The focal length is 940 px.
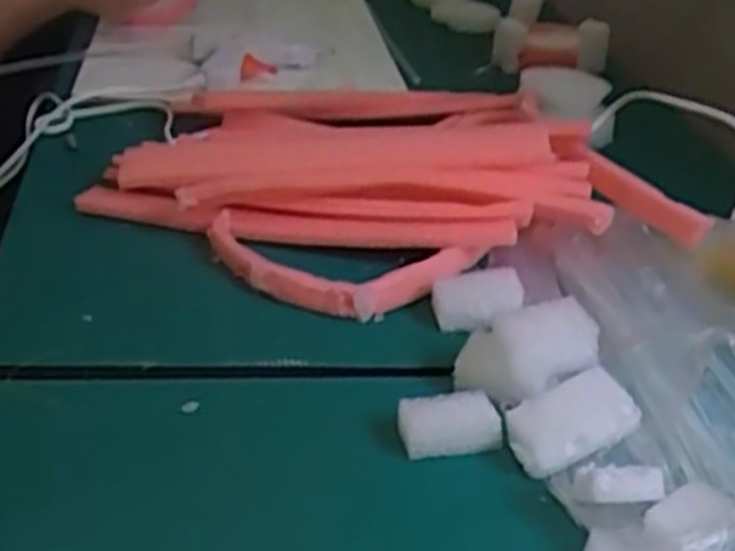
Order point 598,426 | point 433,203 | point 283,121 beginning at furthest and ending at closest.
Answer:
point 283,121 → point 433,203 → point 598,426

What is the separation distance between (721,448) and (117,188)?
41.8 centimetres

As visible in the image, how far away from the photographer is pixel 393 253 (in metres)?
0.611

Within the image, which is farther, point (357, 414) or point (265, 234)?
point (265, 234)

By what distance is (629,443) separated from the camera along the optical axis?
468 millimetres

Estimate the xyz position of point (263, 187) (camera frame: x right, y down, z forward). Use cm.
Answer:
(-6.9, -5.8, 61.9)

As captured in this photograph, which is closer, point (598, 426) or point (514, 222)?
point (598, 426)

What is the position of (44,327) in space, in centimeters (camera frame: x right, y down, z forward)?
(-21.3, 3.4, 61.7)

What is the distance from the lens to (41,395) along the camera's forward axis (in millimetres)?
481

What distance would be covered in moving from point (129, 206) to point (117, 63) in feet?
1.014

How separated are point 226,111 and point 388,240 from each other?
21.0 centimetres

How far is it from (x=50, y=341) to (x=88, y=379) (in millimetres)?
130

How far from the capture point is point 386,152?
0.664m

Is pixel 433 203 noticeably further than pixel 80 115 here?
No

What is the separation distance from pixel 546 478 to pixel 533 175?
9.11 inches

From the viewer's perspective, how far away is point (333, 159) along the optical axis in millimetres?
626

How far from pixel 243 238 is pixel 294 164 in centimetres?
6.0

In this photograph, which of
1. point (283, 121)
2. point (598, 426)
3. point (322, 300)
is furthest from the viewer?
point (283, 121)

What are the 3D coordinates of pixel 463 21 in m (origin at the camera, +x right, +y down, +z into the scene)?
(0.118, -0.315, 1.171)

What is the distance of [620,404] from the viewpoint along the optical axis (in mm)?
468

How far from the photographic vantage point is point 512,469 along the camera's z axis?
46.8 centimetres

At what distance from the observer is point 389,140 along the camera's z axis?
68.7 centimetres

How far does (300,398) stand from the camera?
503 millimetres
